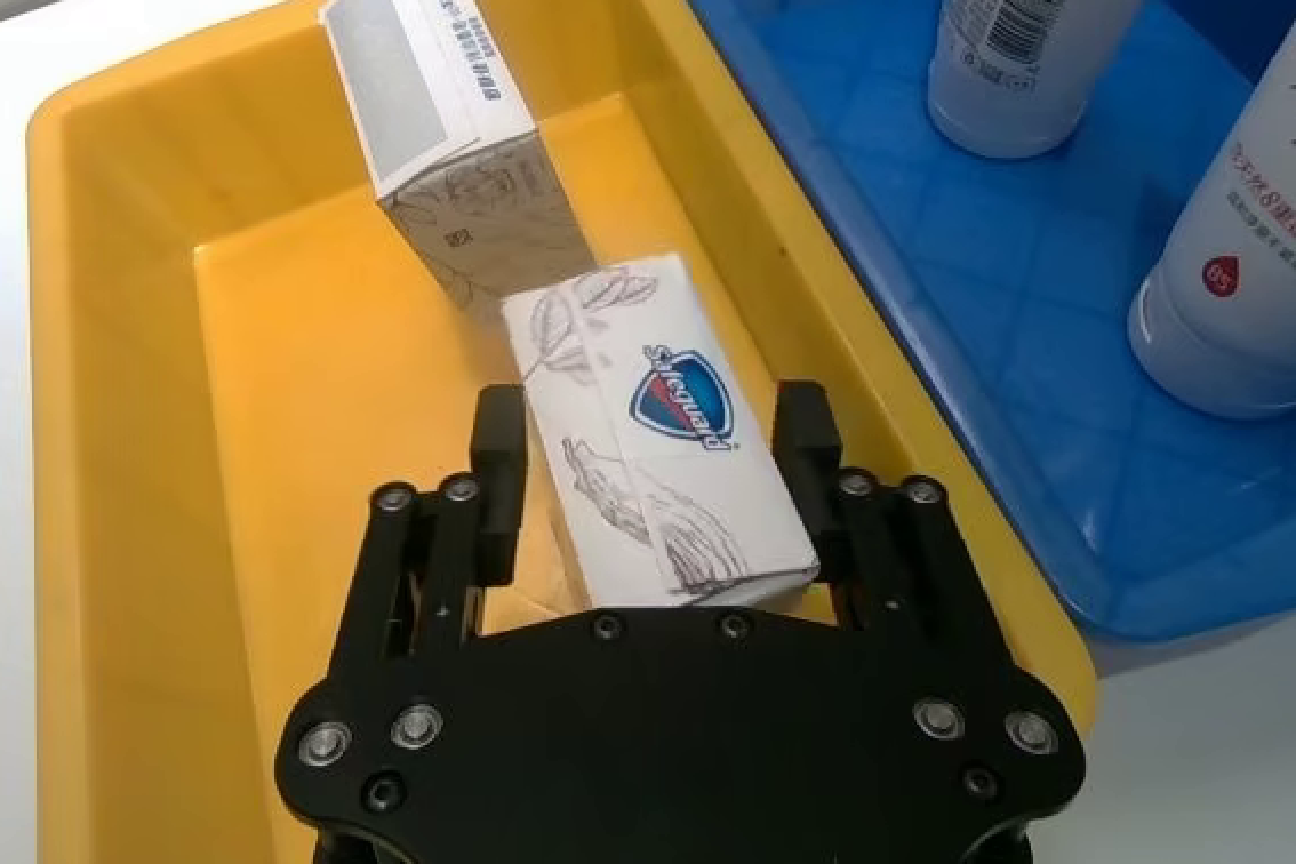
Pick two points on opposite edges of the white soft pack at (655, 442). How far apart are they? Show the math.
True size ≈ 3.5 cm
Endpoints: (551, 475), (750, 413)
Size in pixels = √((750 - 551)² + (475 - 413)²) = 208 px
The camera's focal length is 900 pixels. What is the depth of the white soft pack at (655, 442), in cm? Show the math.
Distance from the camera = focal length × true size / size in pixels = 900 × 3.5 / 208 = 15.1 cm
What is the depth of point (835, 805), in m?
0.099
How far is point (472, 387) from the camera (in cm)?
26.4
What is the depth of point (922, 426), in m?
0.175
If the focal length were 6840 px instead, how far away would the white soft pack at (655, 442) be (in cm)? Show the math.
Distance from the camera = focal length × true size / size in pixels = 6840 × 3.5 / 208 = 115.1 cm
